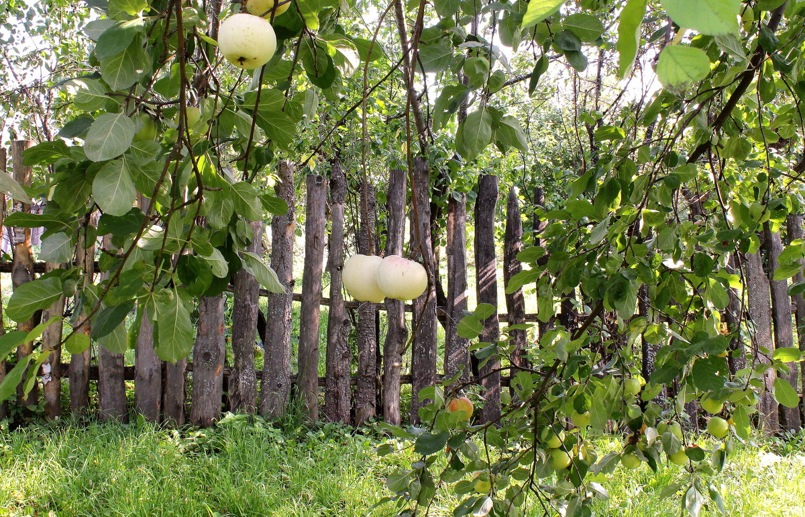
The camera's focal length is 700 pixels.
Find the true width of the large white apple near (246, 40). Give it in millimetres. Roughly is fine. Spell it out.
Seventy-six millimetres

How wide is the green leaf near (173, 328), for grasping purposes in millimetres? Roughly is fine. Spell it out.
Fifty millimetres

How long is the green leaf near (173, 328) in millimetres? Roughly is fine. Spell it out.
One hundred one millimetres

What is the length of the pair of apples near (383, 278) at its widest or tallest, whichever is longer in millimetres? Roughly is fine. Spell it out.
One hundred twenty-seven millimetres

What is the Euclidean distance between the pair of apples near (383, 278) and the green leaf near (173, 328) in millimetres? Roughly is fine. Spell it out.
Three hundred two millimetres

How far is the green leaf near (173, 328) from me, looking through this camera in millimetres? Roughly is fine. Spell it out.
Nine hundred sixty-two millimetres

